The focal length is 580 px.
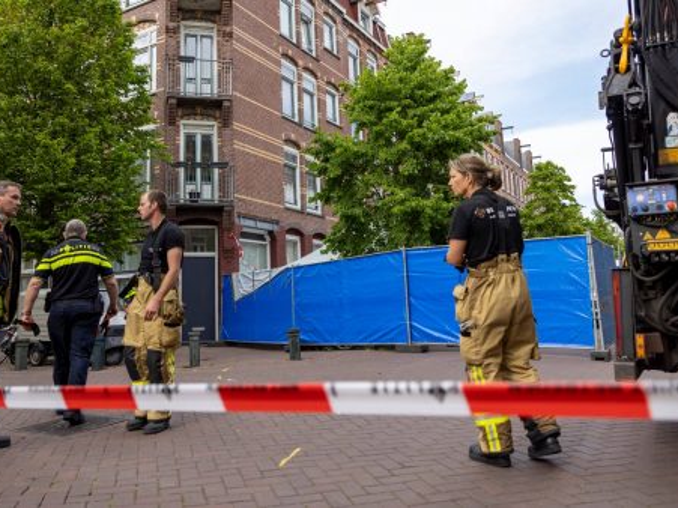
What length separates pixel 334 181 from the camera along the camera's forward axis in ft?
52.9

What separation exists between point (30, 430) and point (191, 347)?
21.1 ft

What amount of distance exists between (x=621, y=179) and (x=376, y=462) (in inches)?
109

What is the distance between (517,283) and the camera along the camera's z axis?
357 centimetres

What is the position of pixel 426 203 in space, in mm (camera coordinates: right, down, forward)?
(2160, -1254, 14652)

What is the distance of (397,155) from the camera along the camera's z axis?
1528 centimetres

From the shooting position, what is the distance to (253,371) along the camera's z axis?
383 inches

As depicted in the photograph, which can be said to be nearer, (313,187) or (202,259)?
(202,259)

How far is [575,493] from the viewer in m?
2.98

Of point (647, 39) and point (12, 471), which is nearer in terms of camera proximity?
point (12, 471)

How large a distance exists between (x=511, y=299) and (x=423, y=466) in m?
1.12

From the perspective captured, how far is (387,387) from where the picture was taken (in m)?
1.79

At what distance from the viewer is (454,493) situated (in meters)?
3.00

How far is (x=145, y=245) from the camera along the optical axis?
4872 millimetres

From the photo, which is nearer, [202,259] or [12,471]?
[12,471]

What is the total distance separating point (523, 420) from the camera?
364cm

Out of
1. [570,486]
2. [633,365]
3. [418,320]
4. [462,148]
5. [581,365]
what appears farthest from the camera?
[462,148]

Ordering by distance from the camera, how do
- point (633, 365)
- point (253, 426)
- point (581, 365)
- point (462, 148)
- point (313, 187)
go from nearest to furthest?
point (633, 365), point (253, 426), point (581, 365), point (462, 148), point (313, 187)

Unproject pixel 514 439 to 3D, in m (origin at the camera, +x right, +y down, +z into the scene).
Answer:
(1.24, 1.32, 4.21)

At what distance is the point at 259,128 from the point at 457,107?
6.91 m

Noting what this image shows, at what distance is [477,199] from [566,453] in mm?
1696

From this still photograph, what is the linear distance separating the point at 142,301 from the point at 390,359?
21.1ft

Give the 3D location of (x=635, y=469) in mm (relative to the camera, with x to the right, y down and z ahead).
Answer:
(1669, 1218, 3386)
